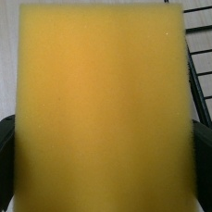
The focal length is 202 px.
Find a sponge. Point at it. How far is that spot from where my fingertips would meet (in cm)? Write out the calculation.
Where the fingertips would meet: pixel (93, 121), depth: about 11.2 cm
Sponge: pixel (104, 114), depth: about 6.7 cm
Ahead = object depth - fingertip depth = 6.7 - 11.2 = -4.5 cm
Right of the fingertips: about 0.0 cm
Down from the fingertips: about -0.5 cm
Distance = sqrt(ahead^2 + right^2 + down^2) = sqrt((-4.5)^2 + 0.0^2 + (-0.5)^2) = 4.5 cm
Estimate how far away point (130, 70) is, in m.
0.069
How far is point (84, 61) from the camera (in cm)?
6.9
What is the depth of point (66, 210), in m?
0.065
